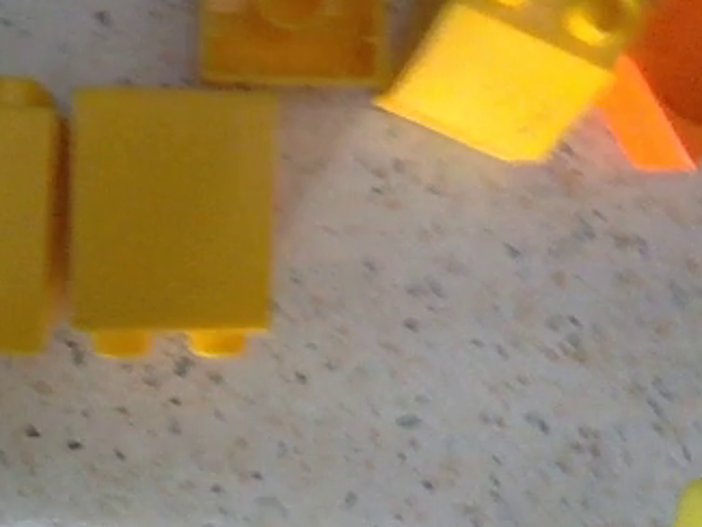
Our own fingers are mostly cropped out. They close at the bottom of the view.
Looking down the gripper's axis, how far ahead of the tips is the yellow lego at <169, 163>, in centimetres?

Approx. 5.2 centimetres.

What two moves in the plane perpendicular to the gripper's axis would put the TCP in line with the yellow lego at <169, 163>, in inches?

Aligning the claw with the yellow lego at <169, 163> in the tool frame takes 0.6 inches to the left and 0.8 inches up.

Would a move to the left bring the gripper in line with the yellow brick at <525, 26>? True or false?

False

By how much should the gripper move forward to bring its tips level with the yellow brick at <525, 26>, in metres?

0.072 metres along the approach axis.

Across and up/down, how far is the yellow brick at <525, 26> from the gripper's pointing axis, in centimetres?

Move 4.2 centimetres to the right and 3.6 centimetres up.

